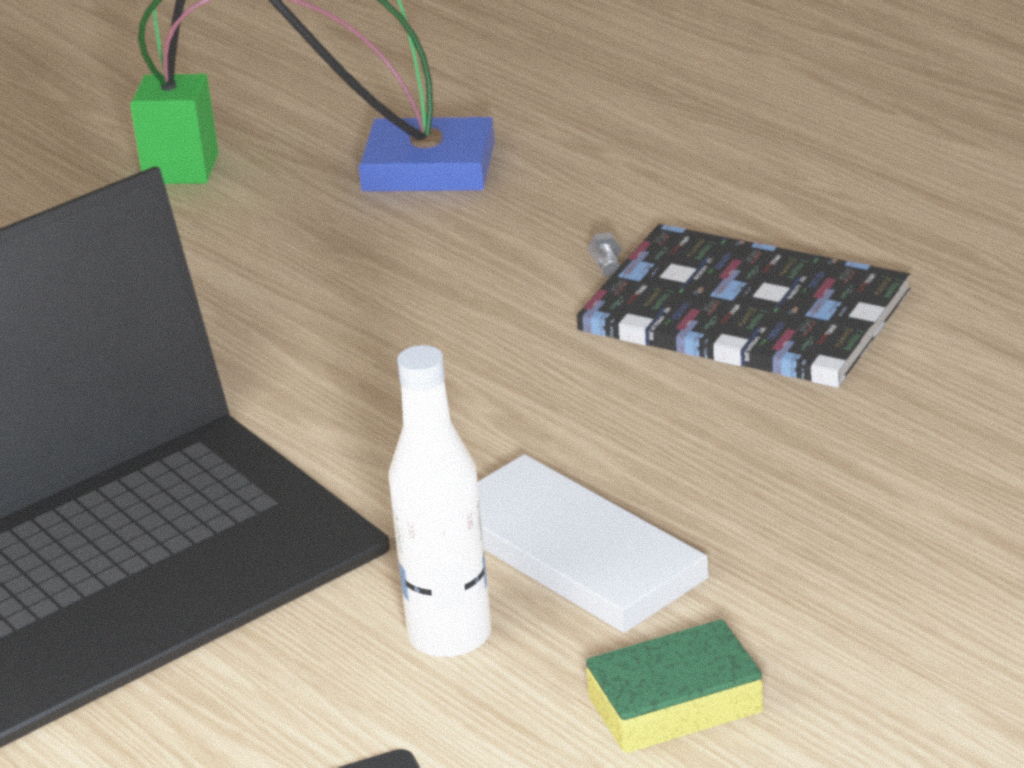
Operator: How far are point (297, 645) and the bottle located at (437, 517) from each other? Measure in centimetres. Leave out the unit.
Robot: 17
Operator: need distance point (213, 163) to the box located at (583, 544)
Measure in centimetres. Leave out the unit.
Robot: 73
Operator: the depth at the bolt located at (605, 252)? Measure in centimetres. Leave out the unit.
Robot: 236
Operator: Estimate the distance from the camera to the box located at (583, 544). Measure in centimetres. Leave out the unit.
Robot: 202
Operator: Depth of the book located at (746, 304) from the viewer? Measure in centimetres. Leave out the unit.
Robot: 228
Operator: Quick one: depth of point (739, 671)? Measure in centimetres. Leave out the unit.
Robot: 186
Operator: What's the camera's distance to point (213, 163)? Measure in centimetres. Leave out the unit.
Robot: 258
